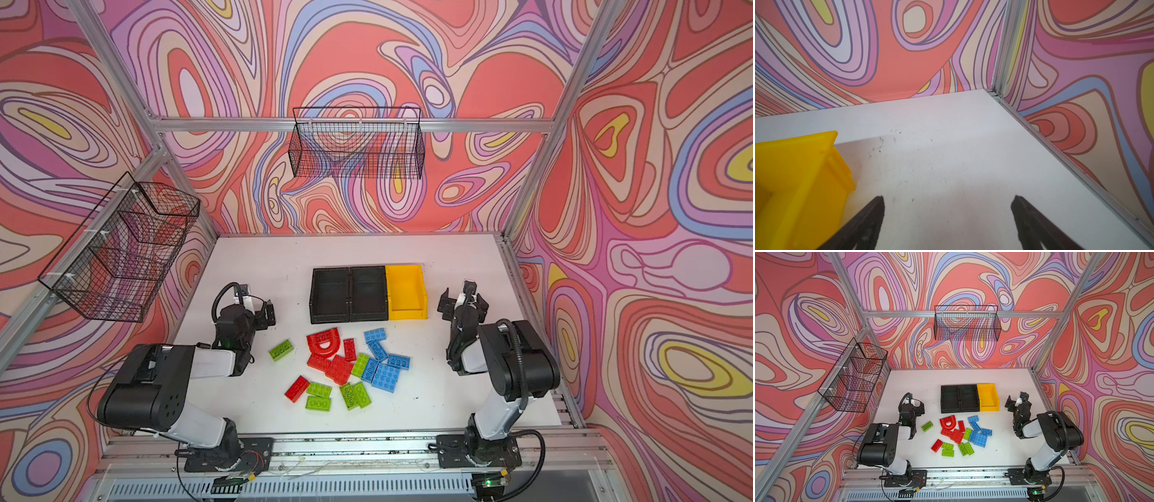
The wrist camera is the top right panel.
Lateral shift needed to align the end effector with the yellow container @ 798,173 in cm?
19.7 cm to the left.
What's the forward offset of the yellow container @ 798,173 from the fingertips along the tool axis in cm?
7.7 cm.
